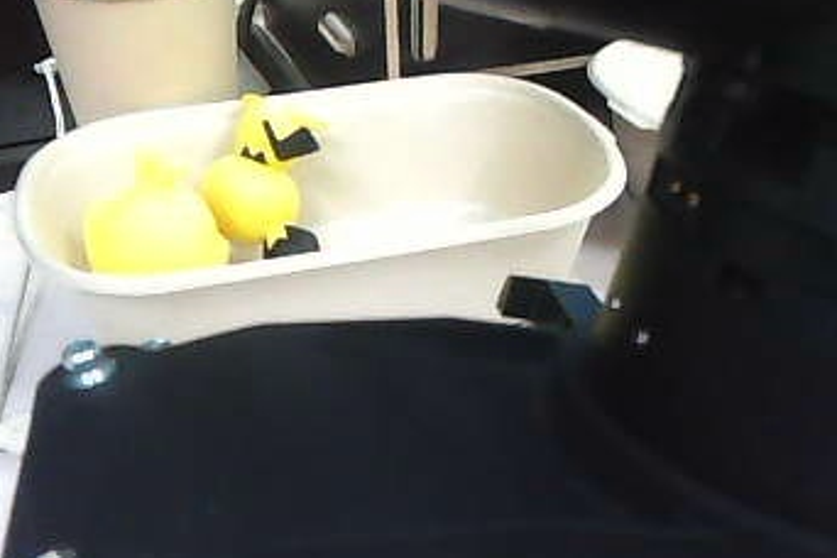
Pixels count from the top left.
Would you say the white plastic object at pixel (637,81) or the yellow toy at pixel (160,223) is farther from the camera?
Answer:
the white plastic object
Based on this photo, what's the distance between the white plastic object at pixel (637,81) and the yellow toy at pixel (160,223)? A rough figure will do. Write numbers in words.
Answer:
one hundred eighty-nine millimetres
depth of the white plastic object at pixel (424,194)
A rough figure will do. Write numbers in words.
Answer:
four hundred five millimetres
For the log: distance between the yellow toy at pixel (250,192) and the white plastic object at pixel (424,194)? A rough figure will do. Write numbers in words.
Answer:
seventy-six millimetres
